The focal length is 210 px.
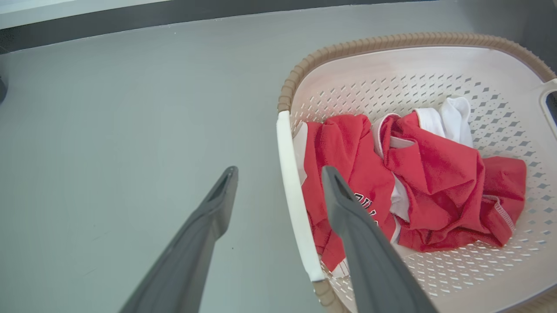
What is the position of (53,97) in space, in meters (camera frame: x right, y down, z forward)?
(-0.320, -0.099, 0.284)

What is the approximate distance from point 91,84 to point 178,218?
9.30 inches

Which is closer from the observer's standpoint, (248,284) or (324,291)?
(324,291)

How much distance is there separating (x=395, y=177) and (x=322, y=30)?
271mm

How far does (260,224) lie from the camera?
0.27 metres

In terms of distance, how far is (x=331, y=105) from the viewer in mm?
235

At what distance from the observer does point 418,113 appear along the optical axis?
0.814 ft

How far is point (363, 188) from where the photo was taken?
0.22 m

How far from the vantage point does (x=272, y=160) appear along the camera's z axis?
0.956 ft

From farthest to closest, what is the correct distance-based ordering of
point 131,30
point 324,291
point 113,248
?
point 131,30, point 113,248, point 324,291

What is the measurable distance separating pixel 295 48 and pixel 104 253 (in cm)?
38.5

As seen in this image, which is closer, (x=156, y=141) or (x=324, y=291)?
(x=324, y=291)

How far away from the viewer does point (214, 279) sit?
0.25 meters

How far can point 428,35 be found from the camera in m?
0.18

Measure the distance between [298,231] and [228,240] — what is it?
0.545 ft

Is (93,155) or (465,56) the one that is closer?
(465,56)

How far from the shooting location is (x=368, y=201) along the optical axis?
220 millimetres

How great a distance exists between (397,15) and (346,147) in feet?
1.04

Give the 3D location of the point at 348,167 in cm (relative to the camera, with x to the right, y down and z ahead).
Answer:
(7.2, 0.0, 22.0)

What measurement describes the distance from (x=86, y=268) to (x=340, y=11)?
0.53m

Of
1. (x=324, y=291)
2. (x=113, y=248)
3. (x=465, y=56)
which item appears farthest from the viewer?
(x=113, y=248)

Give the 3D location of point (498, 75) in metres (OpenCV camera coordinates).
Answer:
(0.237, -0.098, 0.216)

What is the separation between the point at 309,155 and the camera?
21.6 centimetres
